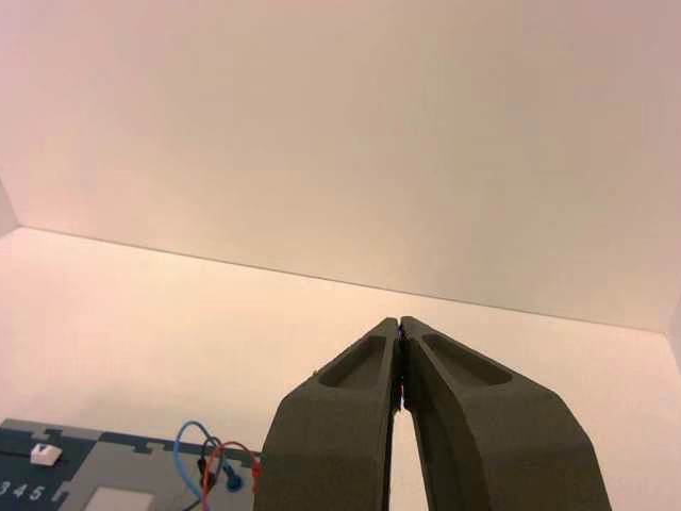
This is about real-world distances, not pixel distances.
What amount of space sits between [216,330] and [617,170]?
0.561 m

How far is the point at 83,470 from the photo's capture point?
0.404 m

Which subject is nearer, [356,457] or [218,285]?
[356,457]

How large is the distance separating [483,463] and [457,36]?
1.685ft

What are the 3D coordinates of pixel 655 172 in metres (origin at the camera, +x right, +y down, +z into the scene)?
(0.370, -0.097, 0.499)

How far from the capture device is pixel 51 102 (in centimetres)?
71.0

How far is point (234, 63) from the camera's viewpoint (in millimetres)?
586

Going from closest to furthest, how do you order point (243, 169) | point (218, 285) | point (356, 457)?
point (356, 457) → point (243, 169) → point (218, 285)

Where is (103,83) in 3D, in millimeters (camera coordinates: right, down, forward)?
(-333, -244, 663)

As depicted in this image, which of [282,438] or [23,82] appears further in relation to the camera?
[23,82]

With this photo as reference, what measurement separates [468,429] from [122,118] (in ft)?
2.419

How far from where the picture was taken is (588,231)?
0.560m

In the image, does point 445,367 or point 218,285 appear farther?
point 218,285

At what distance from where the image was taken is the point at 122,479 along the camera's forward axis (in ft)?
1.298

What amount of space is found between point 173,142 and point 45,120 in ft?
0.739

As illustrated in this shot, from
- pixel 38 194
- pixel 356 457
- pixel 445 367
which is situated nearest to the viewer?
pixel 356 457

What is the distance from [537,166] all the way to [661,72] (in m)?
0.155

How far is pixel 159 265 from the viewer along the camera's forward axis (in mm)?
780

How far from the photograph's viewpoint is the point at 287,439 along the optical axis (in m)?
0.073

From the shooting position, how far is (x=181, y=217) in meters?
0.758

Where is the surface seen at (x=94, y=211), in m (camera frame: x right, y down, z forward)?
(-0.422, -0.077, 0.812)

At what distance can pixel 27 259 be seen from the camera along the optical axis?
0.809m

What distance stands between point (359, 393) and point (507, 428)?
28 mm
